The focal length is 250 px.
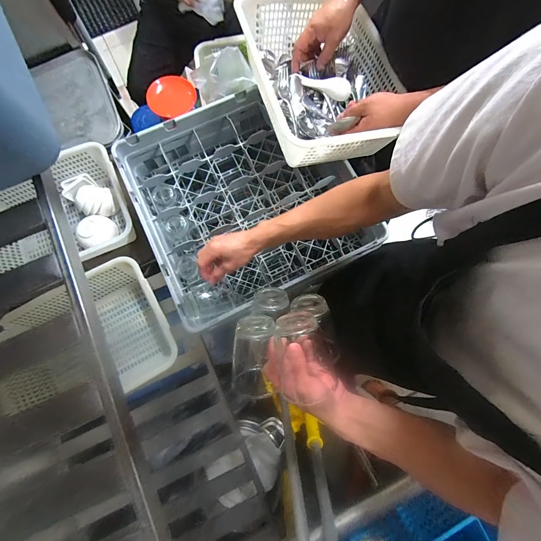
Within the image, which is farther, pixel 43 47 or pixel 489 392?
pixel 43 47

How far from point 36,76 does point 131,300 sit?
769mm

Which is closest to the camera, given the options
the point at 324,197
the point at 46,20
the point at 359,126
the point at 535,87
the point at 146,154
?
the point at 535,87

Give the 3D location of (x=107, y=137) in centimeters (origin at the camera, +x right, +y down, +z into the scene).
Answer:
(-51.0, -41.6, 79.4)

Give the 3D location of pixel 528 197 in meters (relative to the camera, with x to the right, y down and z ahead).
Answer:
(0.176, -0.050, 0.173)

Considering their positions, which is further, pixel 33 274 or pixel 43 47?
pixel 43 47

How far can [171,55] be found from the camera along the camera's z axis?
101.3cm

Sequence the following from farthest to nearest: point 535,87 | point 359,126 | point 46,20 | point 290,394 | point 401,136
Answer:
point 46,20 > point 359,126 > point 290,394 > point 401,136 > point 535,87

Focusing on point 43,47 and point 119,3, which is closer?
point 43,47

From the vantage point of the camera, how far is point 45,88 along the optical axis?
808mm

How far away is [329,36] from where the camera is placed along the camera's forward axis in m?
0.527

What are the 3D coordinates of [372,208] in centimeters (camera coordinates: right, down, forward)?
(15.9, -9.6, 39.4)

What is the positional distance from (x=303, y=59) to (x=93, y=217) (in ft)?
2.233

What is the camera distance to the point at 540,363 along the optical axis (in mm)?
185

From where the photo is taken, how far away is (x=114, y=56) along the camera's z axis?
1.627 m

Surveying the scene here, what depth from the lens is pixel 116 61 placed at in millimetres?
1611

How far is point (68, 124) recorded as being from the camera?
829 millimetres

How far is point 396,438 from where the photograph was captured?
0.342m

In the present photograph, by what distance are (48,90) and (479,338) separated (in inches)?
49.13

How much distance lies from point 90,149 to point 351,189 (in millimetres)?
733

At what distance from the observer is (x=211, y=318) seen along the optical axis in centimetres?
54.7

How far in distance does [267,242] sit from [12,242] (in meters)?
0.350

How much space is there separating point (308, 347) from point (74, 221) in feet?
2.630
